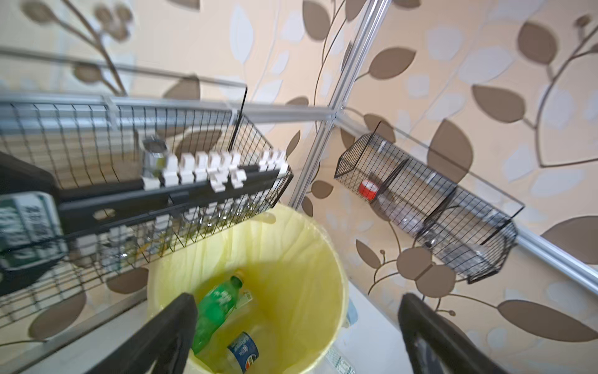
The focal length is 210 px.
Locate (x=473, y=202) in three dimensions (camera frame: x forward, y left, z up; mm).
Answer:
(480, -404, -33)

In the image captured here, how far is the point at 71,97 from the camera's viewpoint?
222mm

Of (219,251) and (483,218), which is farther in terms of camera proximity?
(483,218)

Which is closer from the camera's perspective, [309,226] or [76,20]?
[76,20]

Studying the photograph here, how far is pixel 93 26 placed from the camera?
0.217 m

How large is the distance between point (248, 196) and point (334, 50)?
17.27 inches

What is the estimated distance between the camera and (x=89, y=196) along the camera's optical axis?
0.519 ft

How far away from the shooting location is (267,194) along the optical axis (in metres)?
0.331

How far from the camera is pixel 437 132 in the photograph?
20.33 inches

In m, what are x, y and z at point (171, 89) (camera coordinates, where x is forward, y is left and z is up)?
(0.303, 0.184, 0.132)

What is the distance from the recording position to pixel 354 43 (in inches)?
22.23

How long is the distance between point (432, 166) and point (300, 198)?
1.523 ft

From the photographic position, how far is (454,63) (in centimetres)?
46.9

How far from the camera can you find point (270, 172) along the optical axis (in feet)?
0.988

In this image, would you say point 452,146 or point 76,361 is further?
point 452,146

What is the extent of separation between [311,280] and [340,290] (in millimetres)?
94

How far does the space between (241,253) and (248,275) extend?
0.070 m
